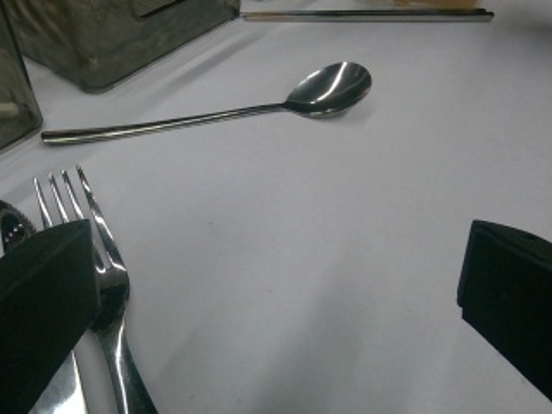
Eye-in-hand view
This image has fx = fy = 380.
Prompt: What's the camera depth reading for the knife seen at 12,226 (cm)?
Response: about 14.2 centimetres

Prompt: So which is further, point 432,180 or point 413,28?
Response: point 413,28

Prompt: What's the camera's distance to point 245,256 (cm)?
Response: about 15.8 centimetres

Prompt: Work out how far the knife seen at 12,226 is from point 413,28. In cm, please.
Response: about 33.4 centimetres

Prompt: How far off is point 194,337 from whoever took this picture (cm)?
Response: about 13.2 centimetres

Prompt: Identify the one closer to the camera: point 256,76 or point 407,43.
Response: point 256,76

